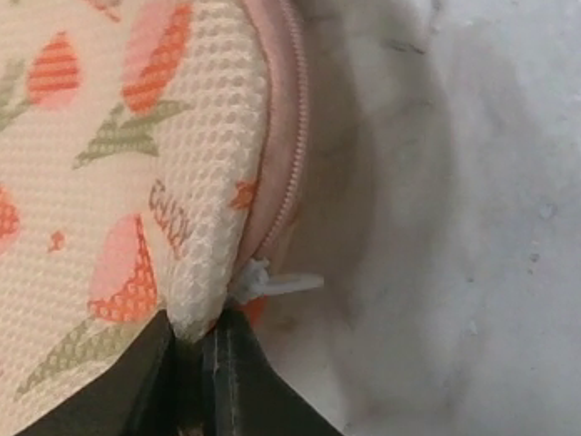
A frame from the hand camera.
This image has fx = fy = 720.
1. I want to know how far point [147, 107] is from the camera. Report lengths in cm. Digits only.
14.9
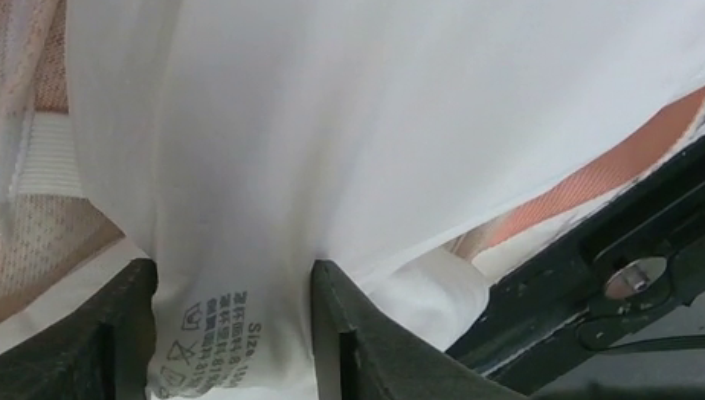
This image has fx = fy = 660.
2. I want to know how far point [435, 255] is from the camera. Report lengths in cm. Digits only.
19.3
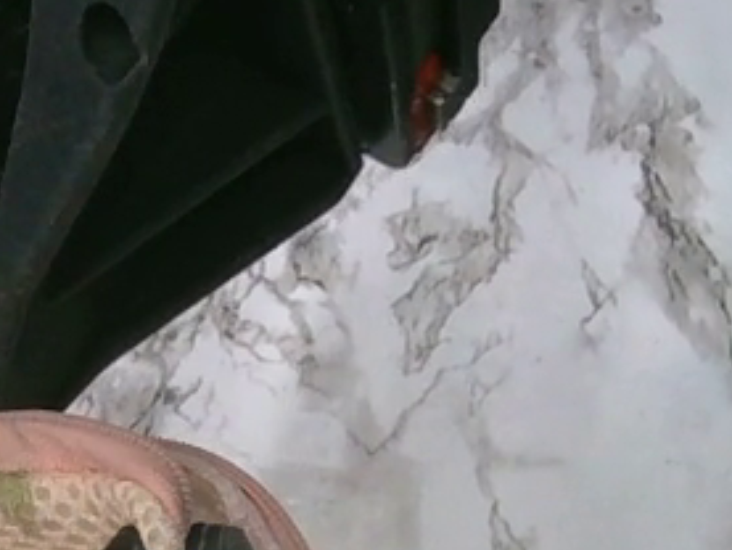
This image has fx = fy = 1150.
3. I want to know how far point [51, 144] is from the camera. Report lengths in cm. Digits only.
13.8
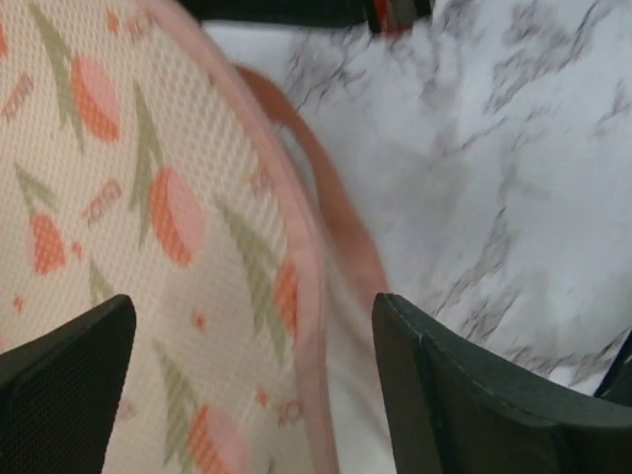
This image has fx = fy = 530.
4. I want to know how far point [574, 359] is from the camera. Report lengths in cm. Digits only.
26.2
